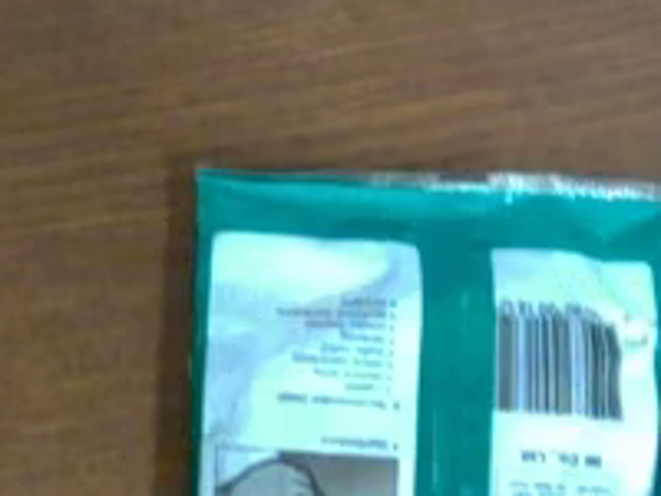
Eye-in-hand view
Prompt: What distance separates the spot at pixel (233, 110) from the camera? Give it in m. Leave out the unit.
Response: 0.343

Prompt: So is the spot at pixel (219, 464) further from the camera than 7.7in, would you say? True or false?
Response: true

